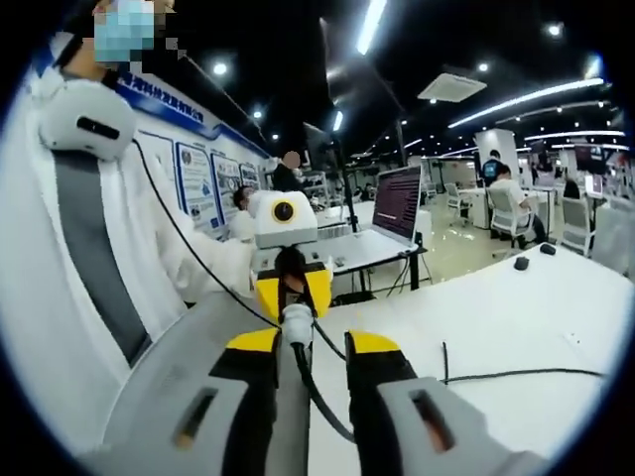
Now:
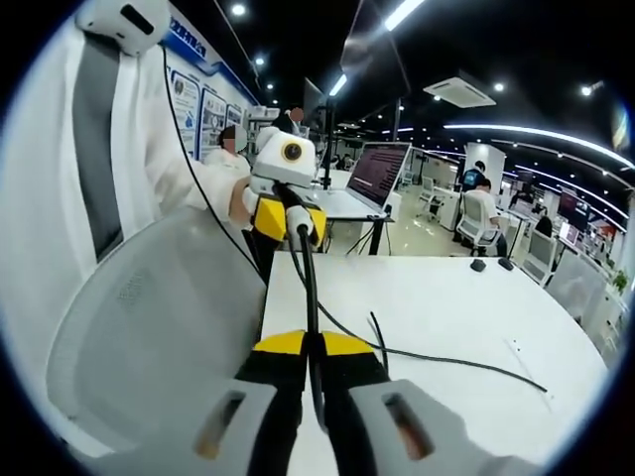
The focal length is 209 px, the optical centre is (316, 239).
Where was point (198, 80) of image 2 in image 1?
[204, 146]
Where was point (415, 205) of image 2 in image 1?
[446, 215]
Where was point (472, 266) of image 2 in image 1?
[516, 266]
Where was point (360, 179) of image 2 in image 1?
[383, 214]
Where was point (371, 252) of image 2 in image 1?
[412, 285]
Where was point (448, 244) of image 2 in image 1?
[488, 243]
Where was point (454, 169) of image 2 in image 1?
[471, 164]
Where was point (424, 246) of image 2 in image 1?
[464, 253]
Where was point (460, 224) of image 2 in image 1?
[494, 220]
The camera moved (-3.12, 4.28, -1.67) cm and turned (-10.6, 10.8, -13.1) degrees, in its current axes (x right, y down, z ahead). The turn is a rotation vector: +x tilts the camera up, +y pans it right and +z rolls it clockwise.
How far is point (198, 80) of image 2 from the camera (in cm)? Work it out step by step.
In image 1: (204, 146)
Lens distortion: too large to triangulate
Depth ≈ 173.0 cm
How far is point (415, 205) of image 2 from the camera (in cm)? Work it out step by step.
In image 1: (446, 215)
Lens distortion: too large to triangulate
Depth ≈ 471.9 cm
